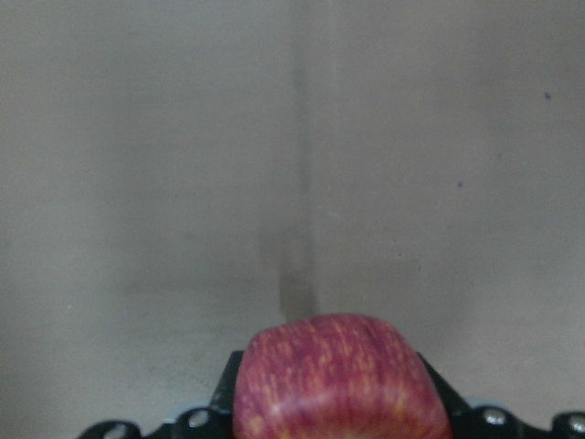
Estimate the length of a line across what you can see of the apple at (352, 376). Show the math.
Physical size ≈ 5.2 cm
Opposite edges: (237, 376), (429, 376)
Size in pixels = 429 - 237 = 192 px
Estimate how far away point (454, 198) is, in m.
0.169
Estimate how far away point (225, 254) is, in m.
0.175
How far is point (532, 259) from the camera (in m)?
0.169
